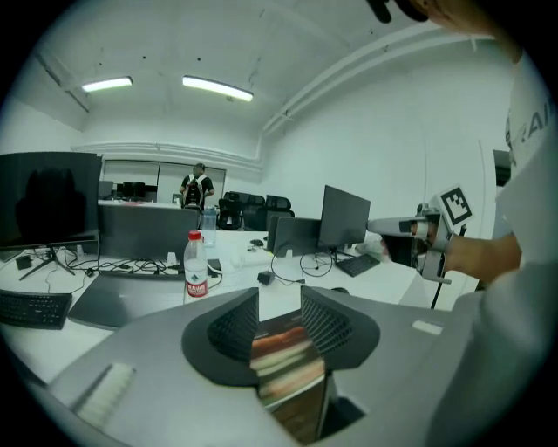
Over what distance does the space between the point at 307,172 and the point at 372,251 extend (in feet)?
5.586

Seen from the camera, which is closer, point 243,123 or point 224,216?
point 224,216

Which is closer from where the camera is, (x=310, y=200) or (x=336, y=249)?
(x=336, y=249)

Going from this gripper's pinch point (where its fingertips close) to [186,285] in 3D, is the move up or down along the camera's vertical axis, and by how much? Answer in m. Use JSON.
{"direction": "down", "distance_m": 0.169}

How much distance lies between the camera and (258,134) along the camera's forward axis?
3.249m

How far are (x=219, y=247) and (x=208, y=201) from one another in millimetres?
3070

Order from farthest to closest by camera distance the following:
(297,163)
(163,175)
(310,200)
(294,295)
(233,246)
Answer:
(163,175)
(297,163)
(310,200)
(233,246)
(294,295)

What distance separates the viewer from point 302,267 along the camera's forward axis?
2.260 ft

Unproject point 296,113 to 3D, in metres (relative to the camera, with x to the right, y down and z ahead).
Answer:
(0.430, -2.482, 2.465)

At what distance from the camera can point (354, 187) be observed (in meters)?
1.459

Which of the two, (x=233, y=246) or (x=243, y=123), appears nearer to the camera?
(x=233, y=246)

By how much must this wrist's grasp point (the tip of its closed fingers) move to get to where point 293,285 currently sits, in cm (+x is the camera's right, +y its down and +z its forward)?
(5.7, 20.8, 41.1)

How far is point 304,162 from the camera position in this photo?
2220 mm

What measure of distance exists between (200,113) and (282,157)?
242.3 cm

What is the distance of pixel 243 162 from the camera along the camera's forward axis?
3.143m

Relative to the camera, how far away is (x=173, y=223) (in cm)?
46.8

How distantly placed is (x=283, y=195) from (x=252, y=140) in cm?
195.9

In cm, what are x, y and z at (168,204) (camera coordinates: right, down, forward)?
(-248.8, -42.0, 247.9)

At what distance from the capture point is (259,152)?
2.969 m

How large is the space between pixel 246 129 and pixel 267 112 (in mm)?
749

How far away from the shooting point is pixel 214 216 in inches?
28.76

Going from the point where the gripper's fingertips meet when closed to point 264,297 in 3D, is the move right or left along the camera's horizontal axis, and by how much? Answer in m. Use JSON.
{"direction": "left", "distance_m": 0.055}

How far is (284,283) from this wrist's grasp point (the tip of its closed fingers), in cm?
46.4

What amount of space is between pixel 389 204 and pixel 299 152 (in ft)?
6.148

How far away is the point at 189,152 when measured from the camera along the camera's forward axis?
95.93 inches

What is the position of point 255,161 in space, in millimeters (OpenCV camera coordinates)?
(-576, -1542, 3106)

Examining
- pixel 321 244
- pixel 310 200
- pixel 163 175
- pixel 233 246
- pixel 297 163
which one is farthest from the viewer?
pixel 163 175
